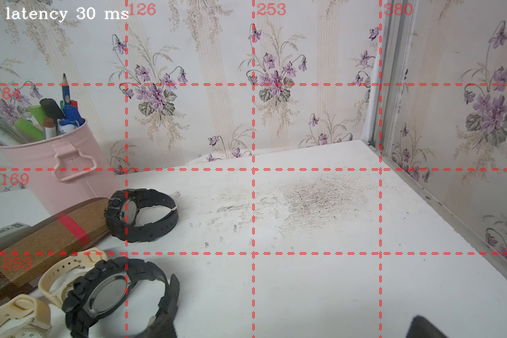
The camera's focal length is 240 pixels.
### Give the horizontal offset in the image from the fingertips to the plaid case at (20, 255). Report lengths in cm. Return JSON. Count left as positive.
{"left_cm": 27.9}

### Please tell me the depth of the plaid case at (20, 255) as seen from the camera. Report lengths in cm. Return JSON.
{"estimate_cm": 24.5}

